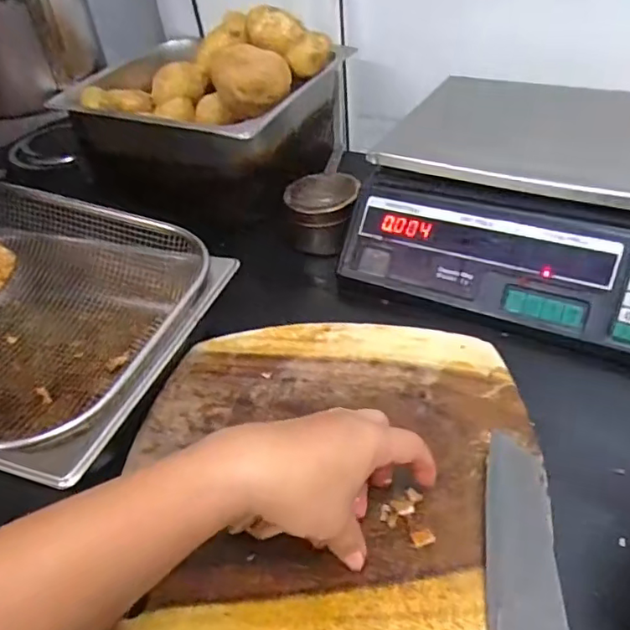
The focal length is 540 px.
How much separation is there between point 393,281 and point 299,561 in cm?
28.6

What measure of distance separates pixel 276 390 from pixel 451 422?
0.470ft

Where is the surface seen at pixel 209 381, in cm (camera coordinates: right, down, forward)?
(-9.2, 5.8, 47.0)

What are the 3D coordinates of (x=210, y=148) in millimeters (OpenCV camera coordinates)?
(-124, -198, 648)

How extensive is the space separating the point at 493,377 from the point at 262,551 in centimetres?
22.3

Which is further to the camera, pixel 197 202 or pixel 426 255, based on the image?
pixel 197 202

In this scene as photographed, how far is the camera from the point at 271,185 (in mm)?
651

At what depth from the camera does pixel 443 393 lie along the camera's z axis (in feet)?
1.426

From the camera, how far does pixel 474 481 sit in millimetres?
372

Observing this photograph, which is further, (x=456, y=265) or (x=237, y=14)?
(x=237, y=14)

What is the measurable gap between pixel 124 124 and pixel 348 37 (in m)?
0.340

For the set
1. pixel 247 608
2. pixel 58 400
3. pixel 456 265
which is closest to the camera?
pixel 247 608

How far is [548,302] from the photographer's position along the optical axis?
0.478 metres

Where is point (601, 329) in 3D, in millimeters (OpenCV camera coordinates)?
(241, 12, 459)

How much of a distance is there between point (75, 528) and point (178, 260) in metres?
0.332

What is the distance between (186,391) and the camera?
46.5cm

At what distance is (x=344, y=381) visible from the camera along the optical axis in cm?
45.4

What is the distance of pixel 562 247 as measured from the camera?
477mm

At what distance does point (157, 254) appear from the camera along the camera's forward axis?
0.560 m

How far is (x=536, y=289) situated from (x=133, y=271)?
0.397 meters

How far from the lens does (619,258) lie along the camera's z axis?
1.493ft

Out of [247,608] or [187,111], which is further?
[187,111]

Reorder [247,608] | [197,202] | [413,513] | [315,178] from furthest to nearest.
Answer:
[197,202] → [315,178] → [413,513] → [247,608]
